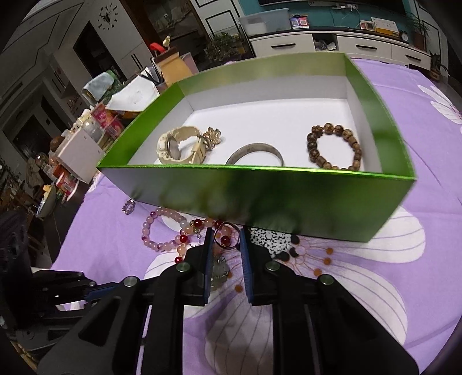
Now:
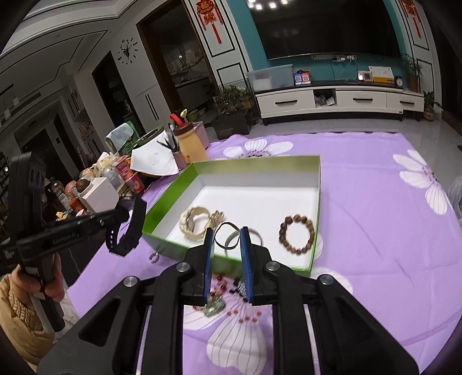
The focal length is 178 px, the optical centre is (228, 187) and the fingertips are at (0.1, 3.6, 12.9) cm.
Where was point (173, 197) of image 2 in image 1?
[152, 123]
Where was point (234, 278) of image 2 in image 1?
[242, 224]
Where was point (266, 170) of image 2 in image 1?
[275, 79]
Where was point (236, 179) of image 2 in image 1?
[235, 93]
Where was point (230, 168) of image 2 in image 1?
[226, 81]
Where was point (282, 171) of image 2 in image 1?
[297, 78]
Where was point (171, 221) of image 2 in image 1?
[150, 151]
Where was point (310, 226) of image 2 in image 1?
[351, 138]
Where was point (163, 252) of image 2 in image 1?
[140, 197]
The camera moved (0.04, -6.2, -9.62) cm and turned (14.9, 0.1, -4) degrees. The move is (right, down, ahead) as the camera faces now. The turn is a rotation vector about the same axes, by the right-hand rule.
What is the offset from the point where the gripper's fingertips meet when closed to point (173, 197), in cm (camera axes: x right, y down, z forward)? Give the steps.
Same point in image 1: (152, 123)
Lens distortion: too large to triangulate
Depth by eye ≈ 35.6 cm
Right of the camera ≈ -11.3 cm
Down from the camera ≈ 2.0 cm
From the fingertips = (right, down, depth) − fingertips = (-11.3, 2.0, 35.6) − (0.1, 3.6, 12.9) = (-11.4, -1.6, 22.7) cm
Between the fingers? no
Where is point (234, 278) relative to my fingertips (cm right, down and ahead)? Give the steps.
Same point in image 1: (242, 224)
Lens distortion: small
With the camera's turn undone = (242, 224) rotated by (-14.9, -0.1, 4) degrees = (238, 277)
Disparity in x = 238 − 234 = 4 px, too small to triangulate
Depth by eye ≈ 22.3 cm
Right of the camera ≈ 0.8 cm
Down from the camera ≈ 12.6 cm
From the fingertips = (right, down, depth) − fingertips = (0.8, 12.6, 22.3) − (0.1, 3.6, 12.9) = (0.7, 9.0, 9.4) cm
Between the fingers? no
